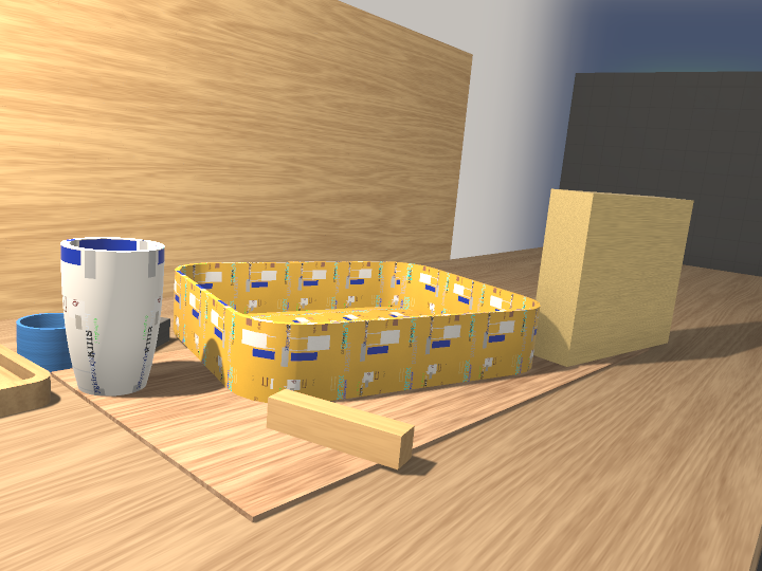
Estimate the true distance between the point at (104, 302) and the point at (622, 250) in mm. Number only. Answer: 401
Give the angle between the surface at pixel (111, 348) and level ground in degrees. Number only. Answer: 83
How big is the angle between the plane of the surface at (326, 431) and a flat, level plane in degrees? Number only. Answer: 90
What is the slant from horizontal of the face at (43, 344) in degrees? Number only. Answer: 90
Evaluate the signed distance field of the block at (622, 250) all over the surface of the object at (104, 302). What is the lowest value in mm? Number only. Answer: 300
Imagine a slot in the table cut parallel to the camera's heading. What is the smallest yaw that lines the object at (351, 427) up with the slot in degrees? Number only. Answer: 64
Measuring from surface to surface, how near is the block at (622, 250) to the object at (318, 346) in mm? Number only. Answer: 12
